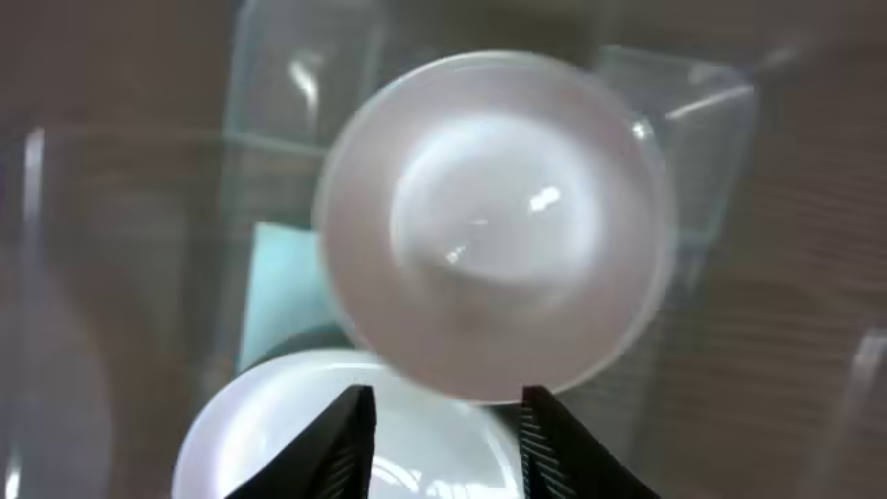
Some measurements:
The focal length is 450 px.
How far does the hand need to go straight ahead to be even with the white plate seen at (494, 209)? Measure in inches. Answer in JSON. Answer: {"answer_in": 5.3}
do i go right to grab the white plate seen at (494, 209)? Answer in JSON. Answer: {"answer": true}
